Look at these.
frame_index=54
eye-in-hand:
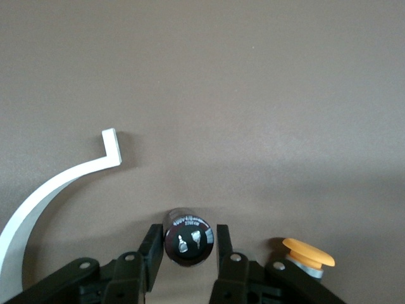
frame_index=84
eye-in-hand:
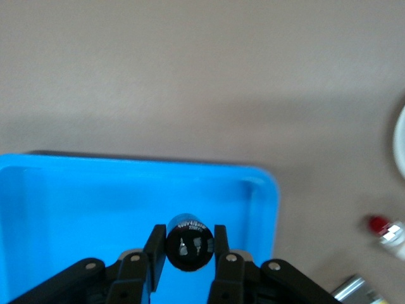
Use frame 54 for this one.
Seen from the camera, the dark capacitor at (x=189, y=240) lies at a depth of 14.0 cm.
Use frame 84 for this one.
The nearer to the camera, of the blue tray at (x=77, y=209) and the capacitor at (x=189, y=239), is the capacitor.
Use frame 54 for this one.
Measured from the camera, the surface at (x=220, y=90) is 20.4 cm away.
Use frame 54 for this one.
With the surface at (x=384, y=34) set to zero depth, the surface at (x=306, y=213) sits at -3.5 cm.
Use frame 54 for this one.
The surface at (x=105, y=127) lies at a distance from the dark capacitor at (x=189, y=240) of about 10.6 cm.
